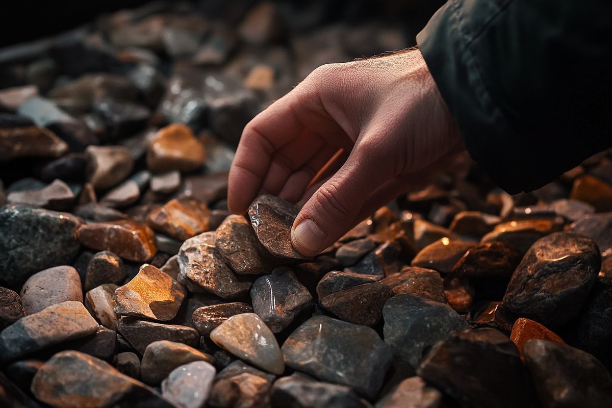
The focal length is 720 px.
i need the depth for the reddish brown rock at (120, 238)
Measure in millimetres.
Around 442 mm

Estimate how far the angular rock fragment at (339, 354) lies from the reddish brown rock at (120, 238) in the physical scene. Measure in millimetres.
Around 166 mm

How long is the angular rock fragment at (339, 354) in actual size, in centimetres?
Around 5.2 cm

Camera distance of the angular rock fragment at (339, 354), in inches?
Around 14.1 in

